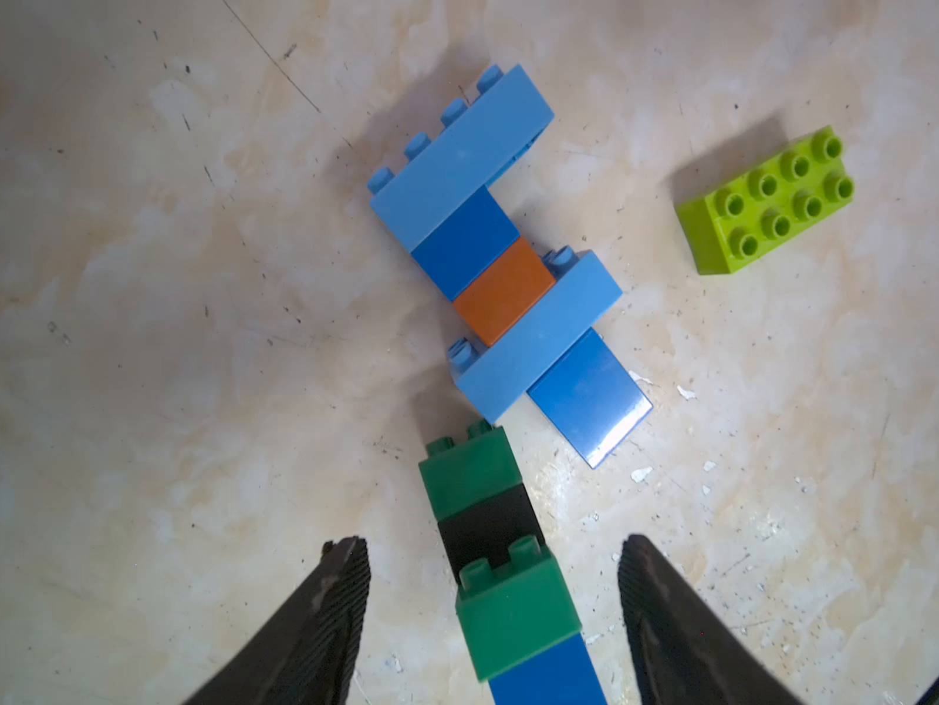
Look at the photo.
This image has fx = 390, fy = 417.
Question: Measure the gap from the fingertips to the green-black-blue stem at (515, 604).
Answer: 2.8 centimeters

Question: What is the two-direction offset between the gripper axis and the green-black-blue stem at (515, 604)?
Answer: 0.8 centimeters right, 2.6 centimeters down

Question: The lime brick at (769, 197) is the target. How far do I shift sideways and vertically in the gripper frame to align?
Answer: 11.1 centimeters right, 6.5 centimeters up

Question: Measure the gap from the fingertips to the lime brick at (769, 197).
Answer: 16.2 centimeters

